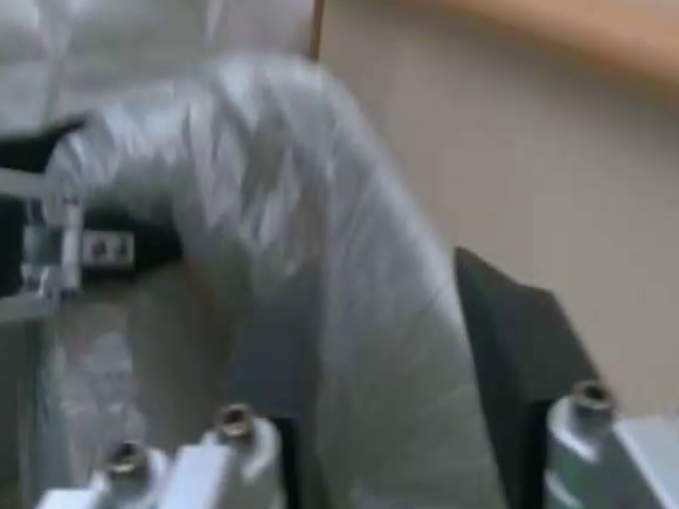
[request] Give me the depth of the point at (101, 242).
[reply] About 20.8 cm.
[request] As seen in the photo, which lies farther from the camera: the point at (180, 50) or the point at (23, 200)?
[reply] That would be the point at (180, 50).
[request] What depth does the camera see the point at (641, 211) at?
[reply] It's about 31.6 cm away.
